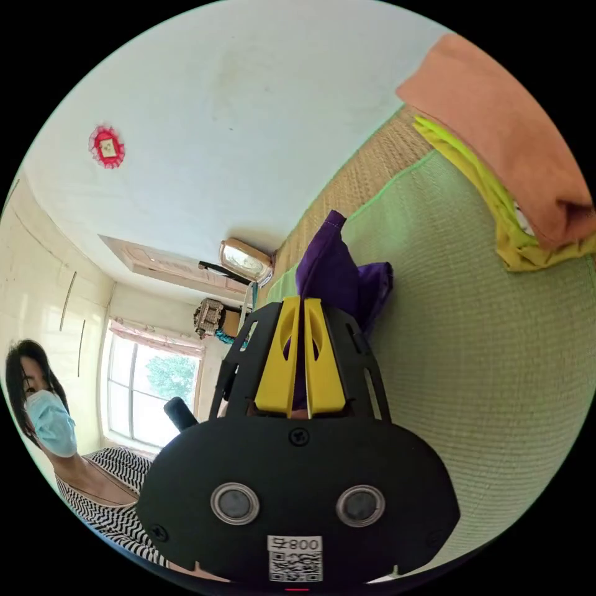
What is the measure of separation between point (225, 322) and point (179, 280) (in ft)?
2.61

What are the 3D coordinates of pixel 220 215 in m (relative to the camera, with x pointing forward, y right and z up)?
(0.682, -0.364, 0.388)

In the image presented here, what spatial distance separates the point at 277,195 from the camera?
57.0 cm

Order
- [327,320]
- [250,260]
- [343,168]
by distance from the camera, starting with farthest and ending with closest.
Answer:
[250,260] > [343,168] > [327,320]

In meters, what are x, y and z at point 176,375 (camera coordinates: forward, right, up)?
(2.259, -2.022, -1.199)

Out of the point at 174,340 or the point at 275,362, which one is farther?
the point at 174,340

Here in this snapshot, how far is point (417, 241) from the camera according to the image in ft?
0.65

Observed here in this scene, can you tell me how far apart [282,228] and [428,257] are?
0.68 meters

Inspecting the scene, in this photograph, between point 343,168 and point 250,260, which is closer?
point 343,168

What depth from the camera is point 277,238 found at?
32.19 inches

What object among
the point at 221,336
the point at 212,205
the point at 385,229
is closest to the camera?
the point at 385,229

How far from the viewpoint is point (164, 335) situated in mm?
2166

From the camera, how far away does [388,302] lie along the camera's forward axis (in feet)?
0.74

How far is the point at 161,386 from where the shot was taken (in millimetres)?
2106

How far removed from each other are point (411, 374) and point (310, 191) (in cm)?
60.9

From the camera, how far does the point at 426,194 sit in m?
0.18

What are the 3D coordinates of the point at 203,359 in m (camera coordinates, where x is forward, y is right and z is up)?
(2.440, -1.545, -0.927)

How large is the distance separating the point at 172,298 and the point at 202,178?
2.54m

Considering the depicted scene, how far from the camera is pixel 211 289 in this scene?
6.123ft

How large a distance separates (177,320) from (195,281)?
3.526 ft

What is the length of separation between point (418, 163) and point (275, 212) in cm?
56.8

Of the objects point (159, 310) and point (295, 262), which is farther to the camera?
point (159, 310)

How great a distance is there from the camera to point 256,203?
61.0 cm
